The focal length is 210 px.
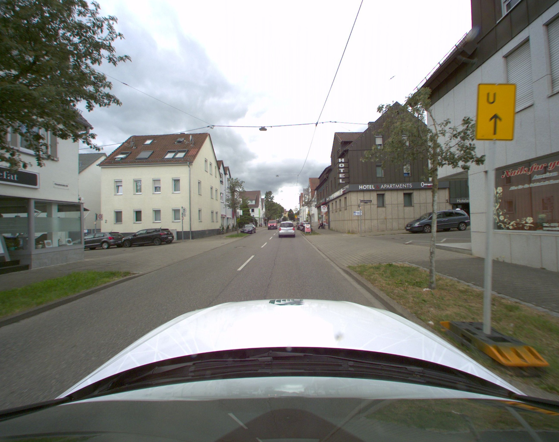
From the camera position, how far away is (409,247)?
9.80 meters

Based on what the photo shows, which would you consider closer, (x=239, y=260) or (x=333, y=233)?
(x=239, y=260)

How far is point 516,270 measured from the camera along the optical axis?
5.27 metres

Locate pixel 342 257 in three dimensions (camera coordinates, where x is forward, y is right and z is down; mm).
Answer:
(8636, 2432, 1546)

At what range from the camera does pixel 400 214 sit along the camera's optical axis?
2043 centimetres

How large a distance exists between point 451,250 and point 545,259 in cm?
305

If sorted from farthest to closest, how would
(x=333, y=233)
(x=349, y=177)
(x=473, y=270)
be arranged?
1. (x=333, y=233)
2. (x=349, y=177)
3. (x=473, y=270)

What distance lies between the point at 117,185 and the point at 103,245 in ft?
23.2

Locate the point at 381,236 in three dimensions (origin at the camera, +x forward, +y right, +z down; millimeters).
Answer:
(16924, 7961, 1314)

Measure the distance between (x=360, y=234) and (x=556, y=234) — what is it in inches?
576

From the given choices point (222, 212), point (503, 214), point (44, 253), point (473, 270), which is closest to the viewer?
point (473, 270)

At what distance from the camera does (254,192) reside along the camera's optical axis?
7547 cm

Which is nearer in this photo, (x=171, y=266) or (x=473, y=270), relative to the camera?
(x=473, y=270)

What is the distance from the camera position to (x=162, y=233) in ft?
56.3

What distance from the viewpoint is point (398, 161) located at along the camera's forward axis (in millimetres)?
4750

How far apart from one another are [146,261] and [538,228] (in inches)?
529

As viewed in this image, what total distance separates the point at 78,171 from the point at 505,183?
54.5 ft

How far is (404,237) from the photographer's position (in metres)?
14.3

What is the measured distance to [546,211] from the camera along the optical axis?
5.44 meters

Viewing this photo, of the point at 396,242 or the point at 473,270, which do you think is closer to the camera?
the point at 473,270

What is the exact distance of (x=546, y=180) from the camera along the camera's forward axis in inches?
204

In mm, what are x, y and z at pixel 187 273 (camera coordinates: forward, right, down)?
(6857, -3142, 1723)

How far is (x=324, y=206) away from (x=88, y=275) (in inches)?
1137
